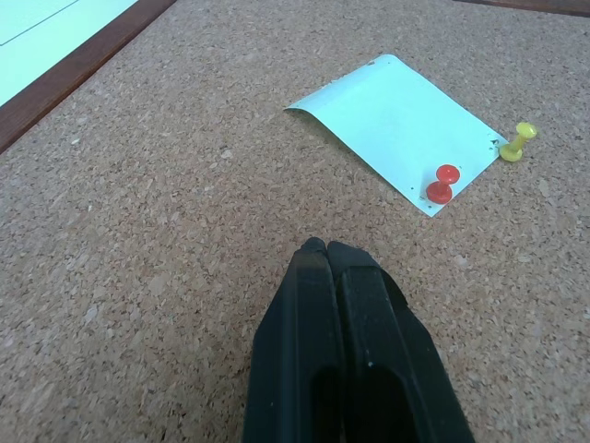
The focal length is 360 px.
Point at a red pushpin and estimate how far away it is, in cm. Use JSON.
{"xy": [439, 193], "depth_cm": 11.7}
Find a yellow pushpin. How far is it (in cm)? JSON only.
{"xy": [511, 151], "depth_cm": 12.9}
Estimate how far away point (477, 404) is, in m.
0.08
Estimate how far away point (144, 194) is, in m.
0.12
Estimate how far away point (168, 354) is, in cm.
9.0
